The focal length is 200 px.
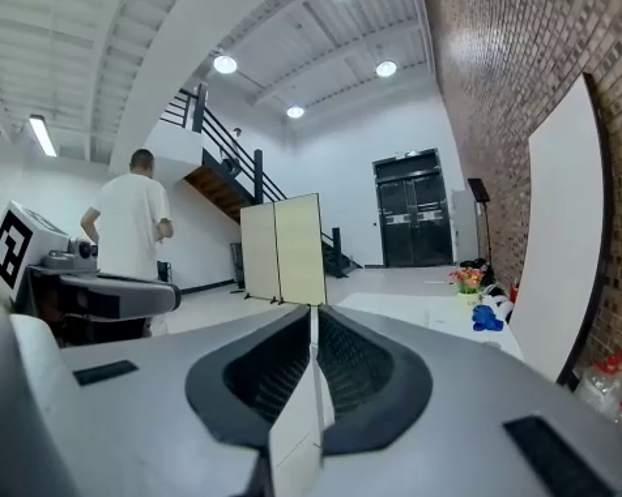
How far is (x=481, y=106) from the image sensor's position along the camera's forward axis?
1.721 metres

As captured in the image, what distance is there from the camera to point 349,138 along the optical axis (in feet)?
18.995

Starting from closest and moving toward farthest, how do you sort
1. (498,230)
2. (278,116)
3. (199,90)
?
(498,230) < (199,90) < (278,116)

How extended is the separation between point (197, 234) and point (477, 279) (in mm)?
5007

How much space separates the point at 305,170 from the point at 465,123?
5265 mm

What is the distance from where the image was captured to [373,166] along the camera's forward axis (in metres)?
5.553

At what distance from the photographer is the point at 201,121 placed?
9.839 feet

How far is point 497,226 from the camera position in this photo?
2287mm

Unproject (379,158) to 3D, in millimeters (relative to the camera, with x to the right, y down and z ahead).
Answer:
(2121, -2716, 5404)

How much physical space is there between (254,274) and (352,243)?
136.23 inches

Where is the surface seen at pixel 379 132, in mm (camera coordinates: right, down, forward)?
(2167, -3576, 5252)

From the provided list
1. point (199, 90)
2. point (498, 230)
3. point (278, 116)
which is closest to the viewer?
point (498, 230)

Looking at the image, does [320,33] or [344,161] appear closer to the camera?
[320,33]

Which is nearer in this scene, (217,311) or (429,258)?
(217,311)

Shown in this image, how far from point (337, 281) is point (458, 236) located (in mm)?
2995

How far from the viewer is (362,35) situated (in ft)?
10.208

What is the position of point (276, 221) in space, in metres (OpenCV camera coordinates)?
(-0.613, -0.475, 3.421)

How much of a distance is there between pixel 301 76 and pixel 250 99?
2005mm

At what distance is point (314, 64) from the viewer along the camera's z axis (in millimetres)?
4005

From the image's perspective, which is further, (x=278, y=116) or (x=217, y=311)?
(x=278, y=116)

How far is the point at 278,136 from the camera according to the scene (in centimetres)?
644.8

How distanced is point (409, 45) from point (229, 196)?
6.414 metres

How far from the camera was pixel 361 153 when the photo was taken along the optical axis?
5671 millimetres
